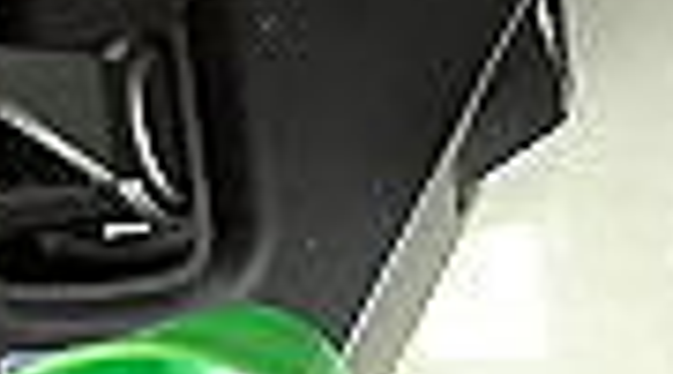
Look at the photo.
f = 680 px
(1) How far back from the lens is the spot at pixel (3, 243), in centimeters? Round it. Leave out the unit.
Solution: 53
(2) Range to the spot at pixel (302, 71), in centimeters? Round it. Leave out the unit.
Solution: 46
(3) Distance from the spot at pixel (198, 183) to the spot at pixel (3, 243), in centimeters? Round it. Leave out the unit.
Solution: 21
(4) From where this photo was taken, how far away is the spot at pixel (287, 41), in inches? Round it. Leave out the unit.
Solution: 18
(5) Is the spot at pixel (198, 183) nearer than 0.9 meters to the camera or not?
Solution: yes
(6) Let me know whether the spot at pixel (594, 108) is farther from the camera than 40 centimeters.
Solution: yes
